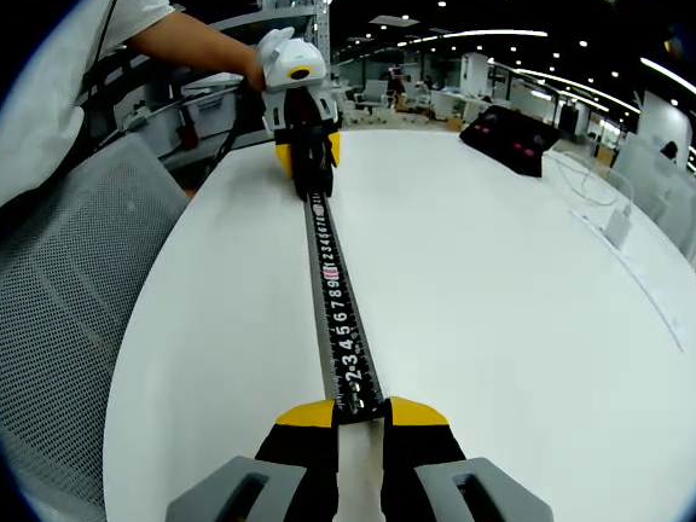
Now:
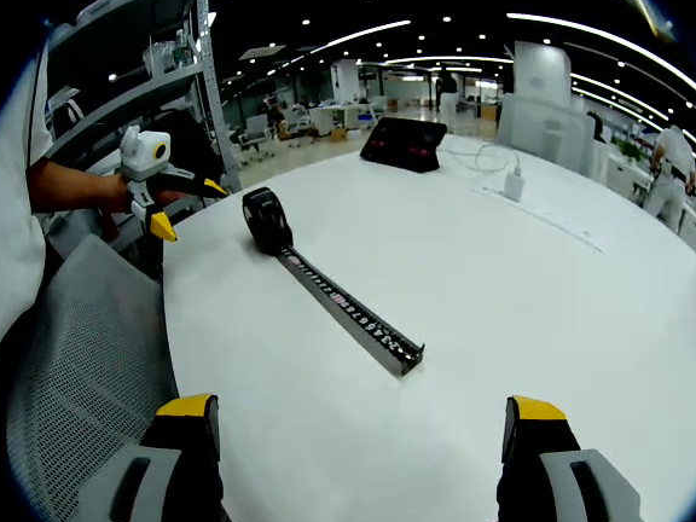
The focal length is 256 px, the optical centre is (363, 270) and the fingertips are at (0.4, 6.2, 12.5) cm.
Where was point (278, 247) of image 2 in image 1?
[310, 189]
